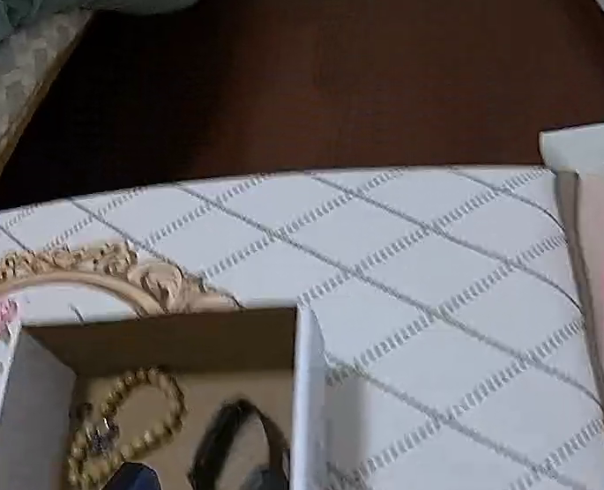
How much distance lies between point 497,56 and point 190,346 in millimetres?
1126

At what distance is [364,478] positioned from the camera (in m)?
0.271

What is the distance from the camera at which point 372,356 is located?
31.3 cm

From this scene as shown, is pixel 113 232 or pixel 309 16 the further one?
pixel 309 16

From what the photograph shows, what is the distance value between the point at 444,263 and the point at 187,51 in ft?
4.039

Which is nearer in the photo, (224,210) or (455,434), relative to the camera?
(455,434)

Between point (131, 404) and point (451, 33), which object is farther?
point (451, 33)

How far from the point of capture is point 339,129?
108.9cm

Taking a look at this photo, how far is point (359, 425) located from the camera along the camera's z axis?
0.952ft

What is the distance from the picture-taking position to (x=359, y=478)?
0.893 ft

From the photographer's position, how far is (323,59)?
1.249 metres

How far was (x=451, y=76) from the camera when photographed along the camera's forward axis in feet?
3.760

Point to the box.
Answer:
(315, 420)

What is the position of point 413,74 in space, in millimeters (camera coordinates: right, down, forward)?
(237, -386, 1165)

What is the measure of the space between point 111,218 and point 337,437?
0.832 ft

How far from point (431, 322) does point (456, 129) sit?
31.66 inches

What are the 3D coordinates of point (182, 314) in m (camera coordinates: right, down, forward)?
(-0.061, 0.034, 0.275)

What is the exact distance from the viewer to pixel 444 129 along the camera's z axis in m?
1.048
